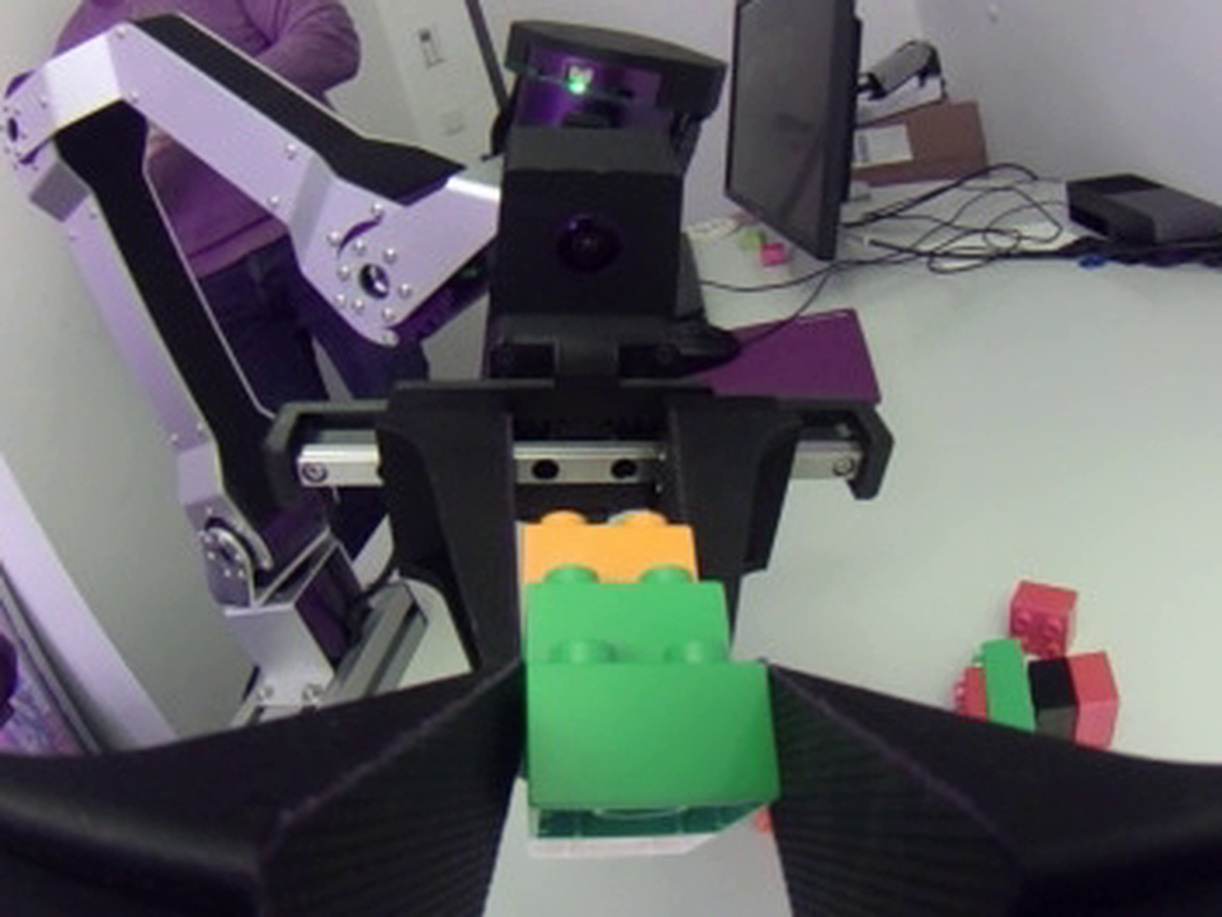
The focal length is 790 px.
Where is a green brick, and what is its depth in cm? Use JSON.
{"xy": [650, 706], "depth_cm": 10.0}
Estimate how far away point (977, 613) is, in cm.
39.6
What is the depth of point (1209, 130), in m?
0.780
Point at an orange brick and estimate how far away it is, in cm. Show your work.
Position in the image: (605, 540)
Opposite edges: (522, 547), (692, 542)
Size in pixels = sqrt((692 - 522)^2 + (547 - 542)^2) = 170 px
Actual size ≈ 3.1 cm
Distance = focal length * actual size / size in pixels = 790 * 3.1 / 170 = 14.4 cm
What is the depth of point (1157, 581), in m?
0.369
